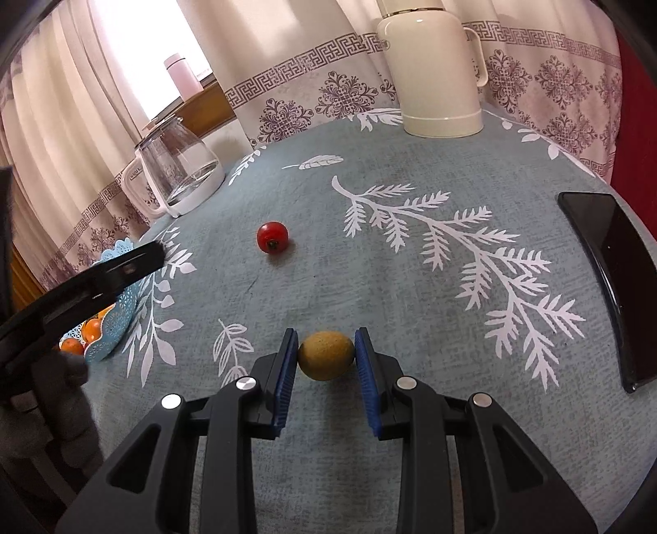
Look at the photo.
Input: Range to the light blue lattice basket at pixel <115, 323> (millimetres)? Format: JSON
Output: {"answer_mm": 208}
Input: How far should the jaws open to grab the red tomato at pixel <272, 234> (millimetres)? Format: JSON
Output: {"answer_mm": 28}
Input: Which is farther out, the cream appliance at pixel <183, 173> or the red tomato at pixel <272, 234>? Format: JSON
Output: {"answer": "cream appliance"}
Input: Measure how far the light blue lattice basket at pixel <115, 323> and the cream appliance at pixel <183, 173> are from each other. (in millimetres) Format: JSON
Output: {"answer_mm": 354}
